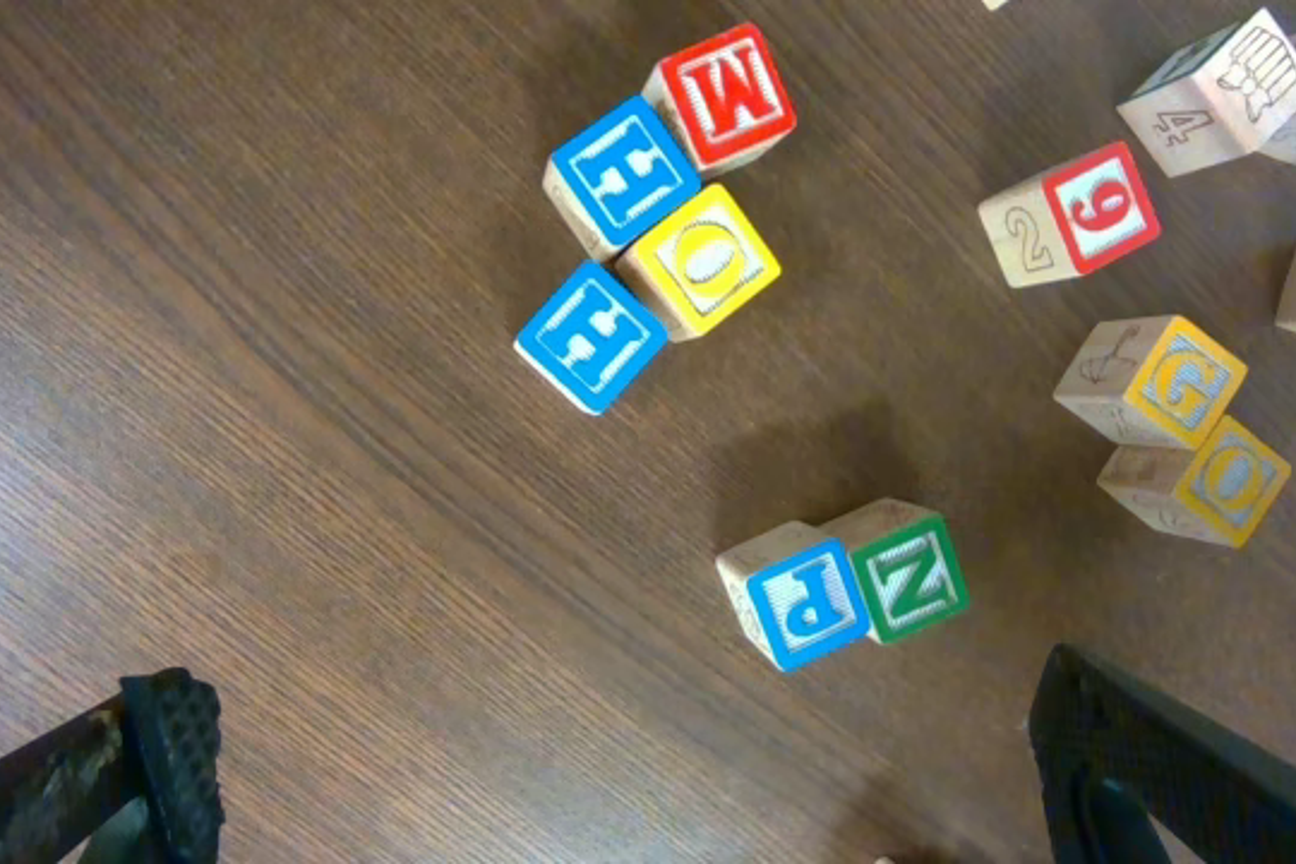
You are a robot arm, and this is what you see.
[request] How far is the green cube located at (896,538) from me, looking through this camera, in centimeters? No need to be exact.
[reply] Around 22 cm.
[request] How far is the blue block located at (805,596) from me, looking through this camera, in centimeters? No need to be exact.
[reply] Around 22 cm.
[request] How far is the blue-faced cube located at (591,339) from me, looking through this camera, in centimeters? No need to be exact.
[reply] Around 20 cm.
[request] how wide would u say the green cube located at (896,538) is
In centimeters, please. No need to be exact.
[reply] Around 3 cm.
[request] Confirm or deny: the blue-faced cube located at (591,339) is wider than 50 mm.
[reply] No.
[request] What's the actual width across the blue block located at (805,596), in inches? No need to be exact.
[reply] Around 1 in.
